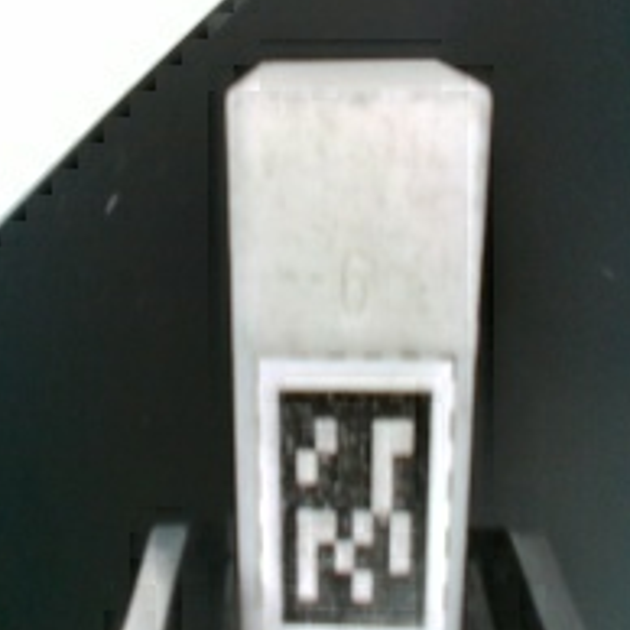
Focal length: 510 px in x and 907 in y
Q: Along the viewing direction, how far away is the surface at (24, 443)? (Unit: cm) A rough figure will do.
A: The depth is 12 centimetres.
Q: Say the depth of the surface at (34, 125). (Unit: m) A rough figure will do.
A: Roughly 0.11 metres.
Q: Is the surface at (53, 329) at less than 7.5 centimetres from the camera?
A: No.
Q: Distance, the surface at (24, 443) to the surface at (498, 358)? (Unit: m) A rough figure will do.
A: They're about 0.11 metres apart.
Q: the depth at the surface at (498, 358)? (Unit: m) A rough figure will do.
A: I'd estimate 0.09 metres.
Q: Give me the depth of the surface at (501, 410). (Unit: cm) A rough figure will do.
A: About 10 centimetres.
